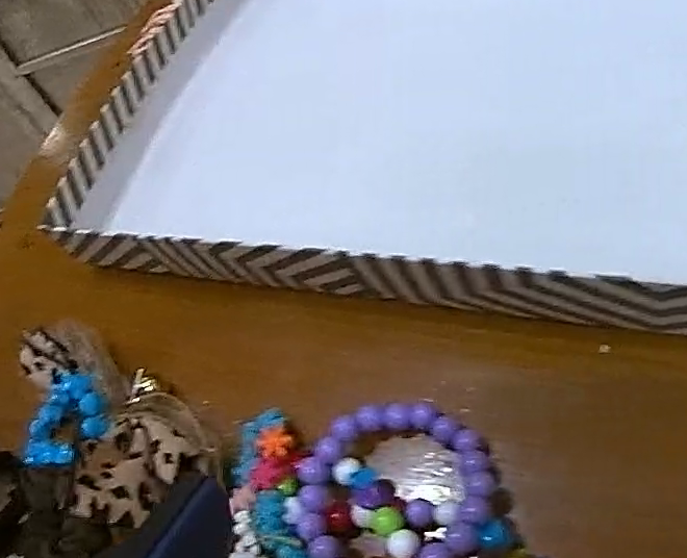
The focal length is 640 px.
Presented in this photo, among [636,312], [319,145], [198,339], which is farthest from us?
[319,145]

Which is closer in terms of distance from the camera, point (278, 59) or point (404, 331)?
point (404, 331)

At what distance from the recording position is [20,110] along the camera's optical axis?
1.347m

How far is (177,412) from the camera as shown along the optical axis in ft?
0.788

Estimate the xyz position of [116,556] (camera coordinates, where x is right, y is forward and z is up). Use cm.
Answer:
(-3.6, 8.5, -4.0)

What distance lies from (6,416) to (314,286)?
196mm

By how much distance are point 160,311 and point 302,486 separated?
0.405 ft

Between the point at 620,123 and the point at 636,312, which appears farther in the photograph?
the point at 620,123

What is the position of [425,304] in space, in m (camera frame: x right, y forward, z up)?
(0.030, 0.237, -0.010)

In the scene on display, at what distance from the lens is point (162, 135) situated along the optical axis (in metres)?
0.361

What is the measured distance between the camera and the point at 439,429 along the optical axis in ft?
0.661

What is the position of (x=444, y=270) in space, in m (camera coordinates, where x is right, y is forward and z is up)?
(0.032, 0.201, 0.003)

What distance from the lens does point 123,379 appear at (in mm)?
270

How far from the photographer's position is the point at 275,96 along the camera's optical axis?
1.105 feet

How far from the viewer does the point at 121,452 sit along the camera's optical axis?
218mm

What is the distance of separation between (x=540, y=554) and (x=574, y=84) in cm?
19.9

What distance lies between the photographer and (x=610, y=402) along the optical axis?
0.627ft

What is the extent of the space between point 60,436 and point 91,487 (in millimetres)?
91

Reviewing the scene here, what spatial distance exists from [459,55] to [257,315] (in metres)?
0.159

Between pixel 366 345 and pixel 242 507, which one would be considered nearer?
pixel 242 507

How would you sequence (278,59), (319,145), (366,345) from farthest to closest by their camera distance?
(278,59) → (319,145) → (366,345)

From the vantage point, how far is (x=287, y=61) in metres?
0.349

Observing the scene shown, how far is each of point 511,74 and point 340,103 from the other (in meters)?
0.086
